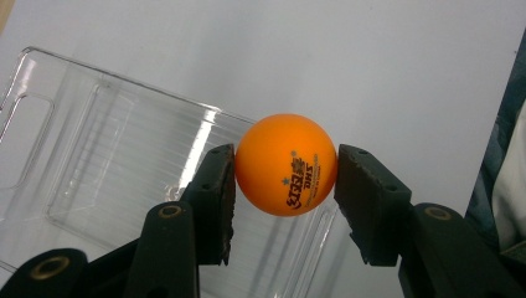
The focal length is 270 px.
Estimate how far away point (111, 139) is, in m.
0.28
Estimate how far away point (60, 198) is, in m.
0.28
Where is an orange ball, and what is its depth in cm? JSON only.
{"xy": [285, 154], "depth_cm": 7.8}
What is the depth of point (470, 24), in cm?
24.2
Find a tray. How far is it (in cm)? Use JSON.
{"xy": [107, 139], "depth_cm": 27.6}
